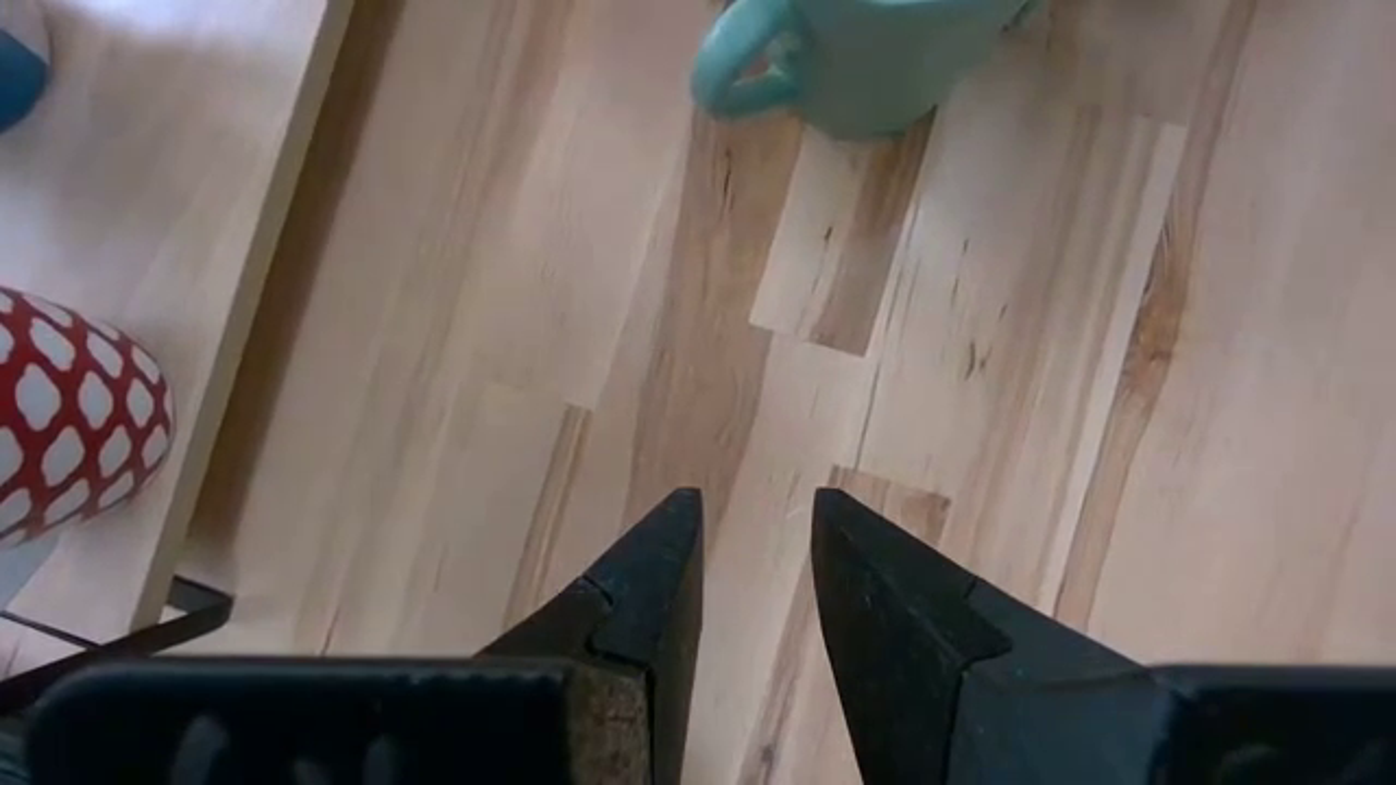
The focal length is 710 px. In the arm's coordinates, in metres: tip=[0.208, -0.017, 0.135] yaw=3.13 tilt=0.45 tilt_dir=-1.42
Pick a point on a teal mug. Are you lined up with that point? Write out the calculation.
Teal mug: at (864, 57)
Going straight down, the gripper lands at: (765, 491)
Gap right in the picture ≈ 0.029 m
Gap up in the picture ≈ 0.121 m
Picture right, in the arm's axes = (cos(yaw), sin(yaw)) = (cos(3.13), sin(3.13)) = (-1.000, 0.012)
Picture up, in the arm's axes = (-sin(yaw), cos(yaw)) = (-0.012, -1.000)
Move = gap right · picture right + gap up · picture up = 0.029 · (-1.000, 0.012) + 0.121 · (-0.012, -1.000) = (-0.030, -0.121) m
New position = tip + move = (0.208, -0.017) + (-0.030, -0.121) = (0.178, -0.138) m
Length of the move = √((-0.030)² + (-0.121)²) = 0.125 m
Lined up (within 0.02 m)? 0.125 ≥ 0.02, so no
